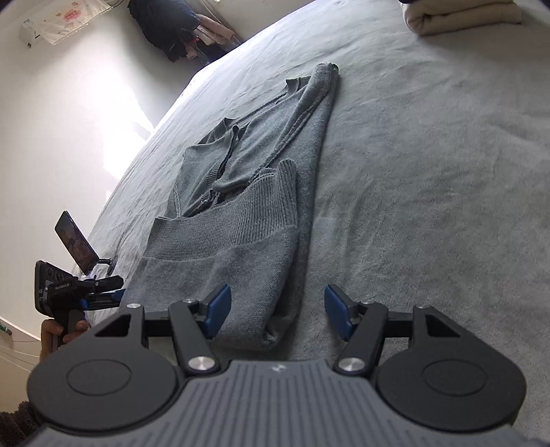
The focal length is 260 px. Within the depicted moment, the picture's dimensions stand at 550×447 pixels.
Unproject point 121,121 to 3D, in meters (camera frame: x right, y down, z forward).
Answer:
(-1.316, -0.896, 1.718)

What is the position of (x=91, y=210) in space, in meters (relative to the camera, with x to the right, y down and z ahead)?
(-1.349, -0.131, 1.496)

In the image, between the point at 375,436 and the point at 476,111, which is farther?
the point at 476,111

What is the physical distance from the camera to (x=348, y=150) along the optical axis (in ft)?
0.709

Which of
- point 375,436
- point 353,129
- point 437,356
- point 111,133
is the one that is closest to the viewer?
point 375,436

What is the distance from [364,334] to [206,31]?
2796 millimetres

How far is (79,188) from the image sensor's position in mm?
1418

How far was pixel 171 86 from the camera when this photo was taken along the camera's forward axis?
83.67 inches

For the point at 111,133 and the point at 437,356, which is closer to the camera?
the point at 437,356

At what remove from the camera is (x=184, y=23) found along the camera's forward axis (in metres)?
1.695

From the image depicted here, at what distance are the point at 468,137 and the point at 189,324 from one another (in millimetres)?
210

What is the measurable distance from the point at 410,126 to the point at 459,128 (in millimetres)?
45

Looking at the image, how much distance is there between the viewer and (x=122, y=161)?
1735 mm

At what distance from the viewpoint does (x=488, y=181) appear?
4.73 inches

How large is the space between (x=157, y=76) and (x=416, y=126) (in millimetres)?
2646

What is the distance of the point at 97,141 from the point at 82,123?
0.702ft

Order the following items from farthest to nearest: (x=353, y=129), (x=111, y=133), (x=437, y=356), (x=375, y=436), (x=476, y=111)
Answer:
(x=111, y=133) → (x=353, y=129) → (x=476, y=111) → (x=437, y=356) → (x=375, y=436)

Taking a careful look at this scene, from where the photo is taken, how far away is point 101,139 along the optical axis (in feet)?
5.173

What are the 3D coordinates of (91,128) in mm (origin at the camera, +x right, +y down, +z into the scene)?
(-1462, -786, 1498)

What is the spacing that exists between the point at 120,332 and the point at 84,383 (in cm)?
3.3

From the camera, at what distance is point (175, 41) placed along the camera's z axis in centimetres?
183.9

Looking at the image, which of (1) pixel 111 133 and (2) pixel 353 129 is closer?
(2) pixel 353 129

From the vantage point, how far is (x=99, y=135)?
1.559m
